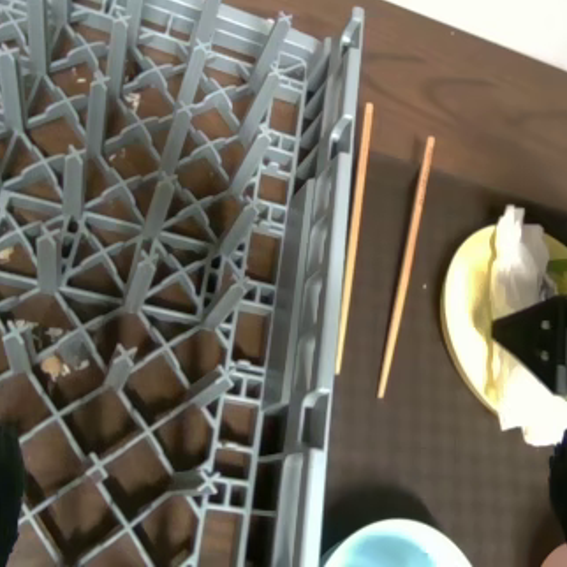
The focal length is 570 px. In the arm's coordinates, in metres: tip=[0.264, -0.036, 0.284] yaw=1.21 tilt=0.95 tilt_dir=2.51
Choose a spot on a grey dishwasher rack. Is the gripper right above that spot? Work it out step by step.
Grey dishwasher rack: at (74, 198)
Where the gripper would land: (113, 499)
Error right in the picture: about -0.051 m
Error up in the picture: about 0.174 m
Picture right, in the arm's axes = (cos(yaw), sin(yaw)) = (cos(1.21), sin(1.21)) = (0.353, 0.936)
Picture up, in the arm's axes = (-sin(yaw), cos(yaw)) = (-0.936, 0.353)
Move = error right * picture right + error up * picture up = -0.051 * (0.353, 0.936) + 0.174 * (-0.936, 0.353) = (-0.181, 0.014) m
Target = tip + move = (0.264, -0.036) + (-0.181, 0.014) = (0.083, -0.022) m
Distance to move = sqrt((-0.181)^2 + 0.014^2) = 0.182 m
Lined up (within 0.02 m)? 0.182 >= 0.02, so no
